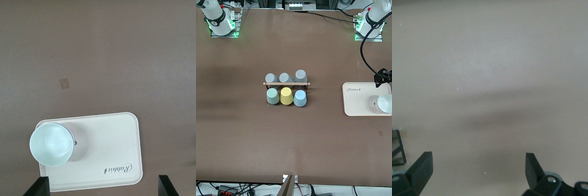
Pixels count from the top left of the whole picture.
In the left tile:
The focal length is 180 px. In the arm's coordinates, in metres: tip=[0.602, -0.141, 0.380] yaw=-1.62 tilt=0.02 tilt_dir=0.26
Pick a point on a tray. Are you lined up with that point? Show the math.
Tray: at (105, 146)
Where the gripper would land: (113, 121)
Gap right in the picture ≈ -0.026 m
Gap up in the picture ≈ -0.074 m
Picture right, in the arm's axes = (cos(yaw), sin(yaw)) = (cos(-1.62), sin(-1.62)) = (-0.049, -0.999)
Picture up, in the arm's axes = (-sin(yaw), cos(yaw)) = (0.999, -0.049)
Move = gap right × picture right + gap up × picture up = -0.026 × (-0.049, -0.999) + (-0.074) × (0.999, -0.049) = (-0.073, 0.030) m
Goal = tip + move = (0.602, -0.141) + (-0.073, 0.030) = (0.529, -0.111) m
Length of the move = √((-0.073)² + 0.030²) = 0.079 m
Lined up (within 0.02 m)? 0.079 ≥ 0.02, so no
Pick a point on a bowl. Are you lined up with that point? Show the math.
Bowl: at (52, 144)
Where the gripper would land: (113, 121)
Gap right in the picture ≈ -0.182 m
Gap up in the picture ≈ -0.063 m
Picture right, in the arm's axes = (cos(yaw), sin(yaw)) = (cos(-1.62), sin(-1.62)) = (-0.049, -0.999)
Picture up, in the arm's axes = (-sin(yaw), cos(yaw)) = (0.999, -0.049)
Move = gap right × picture right + gap up × picture up = -0.182 × (-0.049, -0.999) + (-0.063) × (0.999, -0.049) = (-0.054, 0.185) m
Goal = tip + move = (0.602, -0.141) + (-0.054, 0.185) = (0.548, 0.044) m
Length of the move = √((-0.054)² + 0.185²) = 0.193 m
Lined up (within 0.02 m)? 0.193 ≥ 0.02, so no
